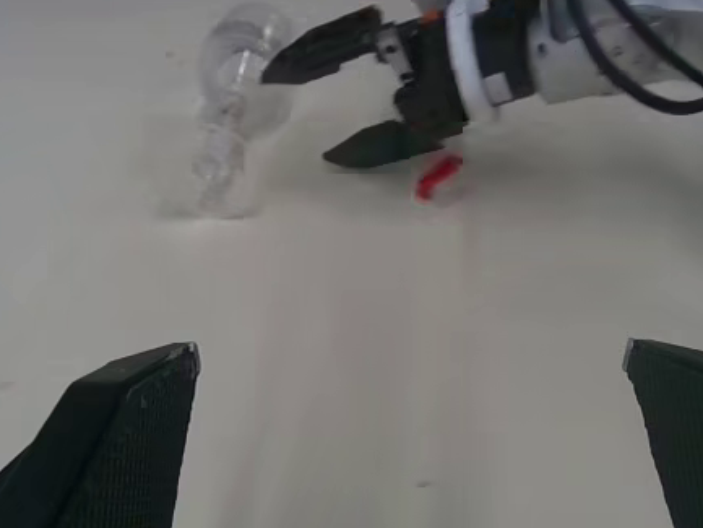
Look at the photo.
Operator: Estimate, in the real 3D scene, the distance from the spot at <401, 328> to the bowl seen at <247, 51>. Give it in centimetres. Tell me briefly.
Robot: Around 20.7 centimeters, point to point.
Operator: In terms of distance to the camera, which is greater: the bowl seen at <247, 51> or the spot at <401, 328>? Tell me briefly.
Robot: Probably the bowl seen at <247, 51>.
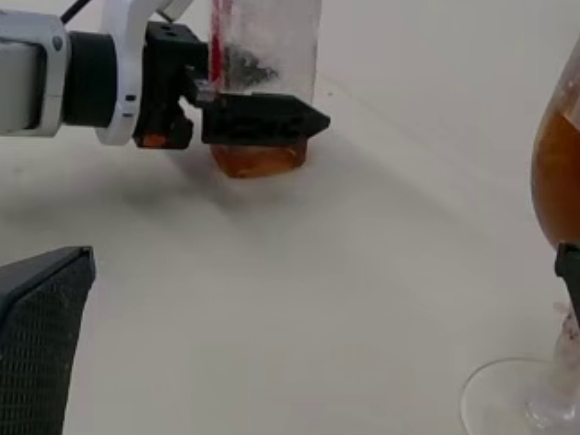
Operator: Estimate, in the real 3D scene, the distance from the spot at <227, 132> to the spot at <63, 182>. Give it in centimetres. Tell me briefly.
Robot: Around 10.1 centimeters, point to point.
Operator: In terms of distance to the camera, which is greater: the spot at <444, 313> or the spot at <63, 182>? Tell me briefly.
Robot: Probably the spot at <63, 182>.
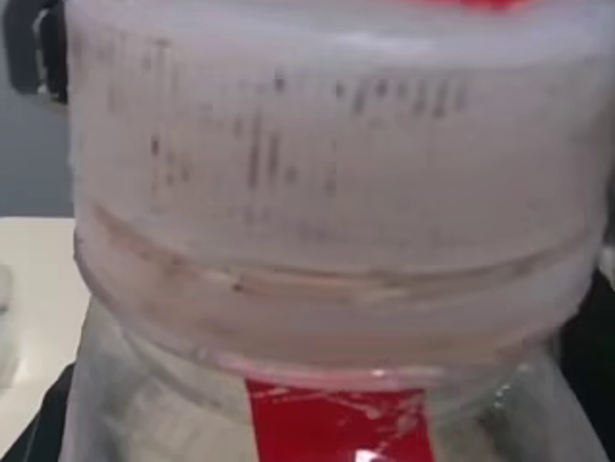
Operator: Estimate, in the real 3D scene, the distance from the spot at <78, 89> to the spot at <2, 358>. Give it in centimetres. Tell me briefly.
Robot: Around 37.8 centimeters, point to point.
